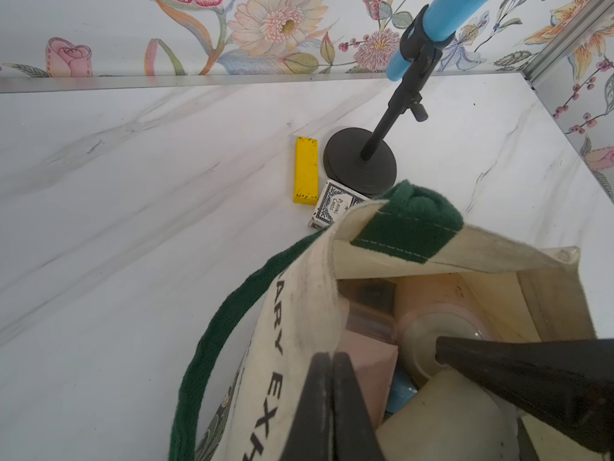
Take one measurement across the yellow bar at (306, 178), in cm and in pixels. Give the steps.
Real size ≈ 9.2 cm
Edge pixels: (305, 204), (308, 137)
Size in the image = √((308 - 305)² + (204 - 137)²) = 67 px
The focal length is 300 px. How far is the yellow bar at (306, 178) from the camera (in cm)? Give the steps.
Distance = focal length · real size / size in the image = 300 · 9.2 / 67 = 41.2 cm
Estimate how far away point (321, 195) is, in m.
0.385
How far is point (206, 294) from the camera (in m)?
0.314
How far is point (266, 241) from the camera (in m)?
0.356
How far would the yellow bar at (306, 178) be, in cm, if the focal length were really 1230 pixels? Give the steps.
Distance = focal length · real size / size in the image = 1230 · 9.2 / 67 = 168.9 cm
